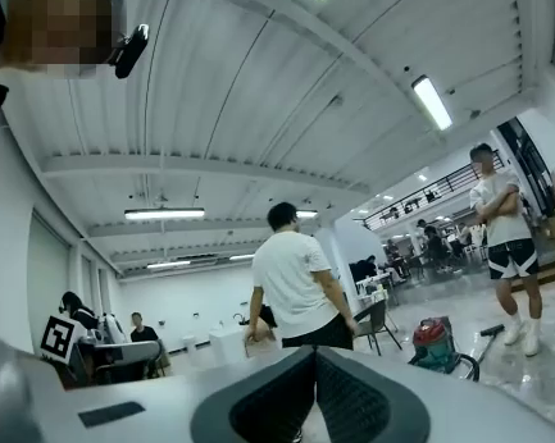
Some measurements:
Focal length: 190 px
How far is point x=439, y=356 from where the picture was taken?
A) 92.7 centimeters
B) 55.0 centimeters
A

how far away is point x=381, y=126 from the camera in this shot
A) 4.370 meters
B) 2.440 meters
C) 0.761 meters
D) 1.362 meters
B

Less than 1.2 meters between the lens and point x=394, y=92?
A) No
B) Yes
A

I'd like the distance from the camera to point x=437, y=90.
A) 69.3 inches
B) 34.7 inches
A

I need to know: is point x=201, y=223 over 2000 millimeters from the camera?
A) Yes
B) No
A

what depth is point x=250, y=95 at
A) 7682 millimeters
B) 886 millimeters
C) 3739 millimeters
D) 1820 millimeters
D

